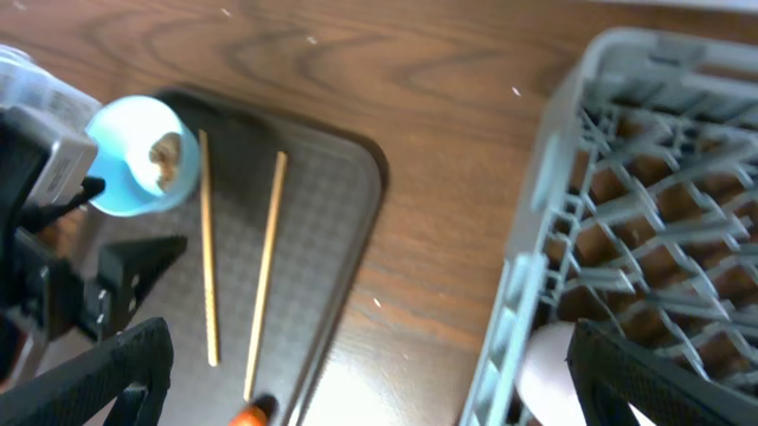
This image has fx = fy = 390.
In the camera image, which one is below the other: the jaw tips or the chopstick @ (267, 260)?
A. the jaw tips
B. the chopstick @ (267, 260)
A
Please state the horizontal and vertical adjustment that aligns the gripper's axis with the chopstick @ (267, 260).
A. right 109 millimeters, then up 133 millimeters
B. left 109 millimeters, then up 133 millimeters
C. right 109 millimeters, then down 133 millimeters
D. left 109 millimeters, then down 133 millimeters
D
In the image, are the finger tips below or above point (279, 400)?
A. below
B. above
B
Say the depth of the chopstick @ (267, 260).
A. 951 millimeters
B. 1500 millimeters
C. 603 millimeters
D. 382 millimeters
D
